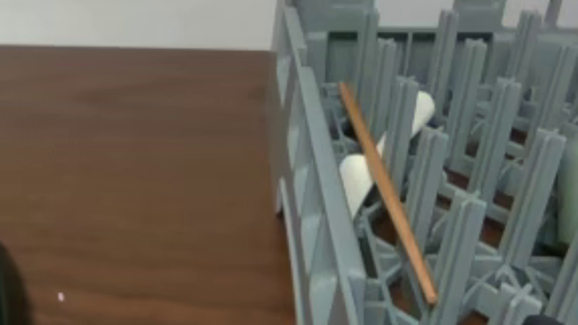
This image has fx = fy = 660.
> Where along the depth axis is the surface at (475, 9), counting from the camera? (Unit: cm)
Approximately 50.8 centimetres
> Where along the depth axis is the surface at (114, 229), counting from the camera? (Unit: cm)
Approximately 38.5 centimetres
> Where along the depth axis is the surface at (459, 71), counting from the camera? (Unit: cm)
Approximately 48.7 centimetres
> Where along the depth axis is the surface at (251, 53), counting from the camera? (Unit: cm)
Approximately 62.1 centimetres
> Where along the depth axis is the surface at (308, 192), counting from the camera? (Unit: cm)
Approximately 29.4 centimetres
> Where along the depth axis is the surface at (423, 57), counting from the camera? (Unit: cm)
Approximately 51.4 centimetres
